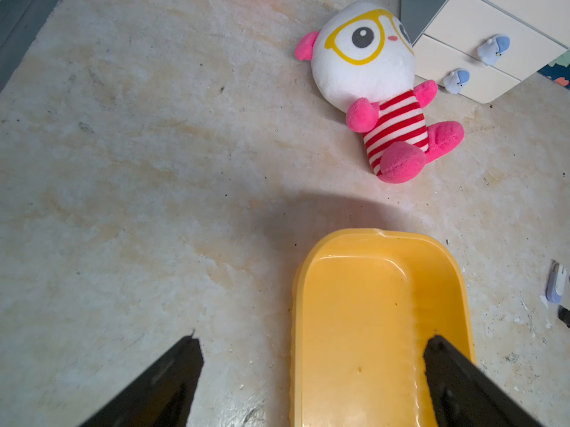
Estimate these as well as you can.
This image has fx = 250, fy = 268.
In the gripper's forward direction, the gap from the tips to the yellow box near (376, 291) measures 13.8 cm.
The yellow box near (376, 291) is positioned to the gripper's right.
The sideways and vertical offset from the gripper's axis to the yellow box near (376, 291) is 6.3 cm to the right and 11.0 cm down.
